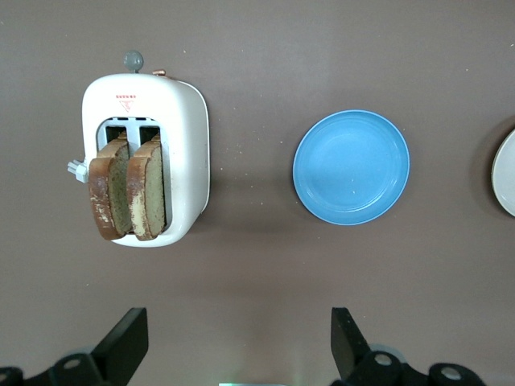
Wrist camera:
1. Imagine the robot picked up the blue plate seen at (351, 164) and placed it at the bread seen at (108, 168). Would it have moved the object closer to the camera or farther from the camera?
closer
2. Should the bread seen at (108, 168) be moved right or left so that it lands in the horizontal middle of the photo?
right
3. In this photo, with respect to the blue plate seen at (351, 164), does the bread seen at (108, 168) appear left or right?
left
